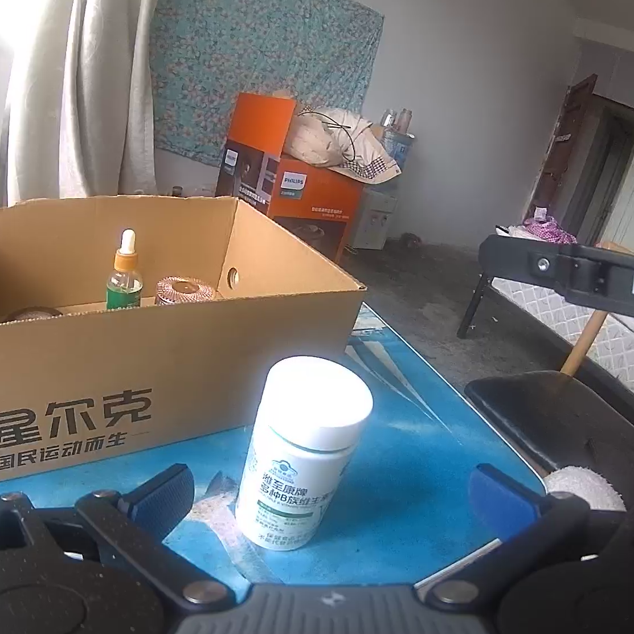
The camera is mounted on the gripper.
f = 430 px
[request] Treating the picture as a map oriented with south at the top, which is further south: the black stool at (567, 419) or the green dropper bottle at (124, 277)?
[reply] the green dropper bottle
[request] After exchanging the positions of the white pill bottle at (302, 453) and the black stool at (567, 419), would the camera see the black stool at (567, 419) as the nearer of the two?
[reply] yes
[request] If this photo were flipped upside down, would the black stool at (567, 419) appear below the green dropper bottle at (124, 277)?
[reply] no
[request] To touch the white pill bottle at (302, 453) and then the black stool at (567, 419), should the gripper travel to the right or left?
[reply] right
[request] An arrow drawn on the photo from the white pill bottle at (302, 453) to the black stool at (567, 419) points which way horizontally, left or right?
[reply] right
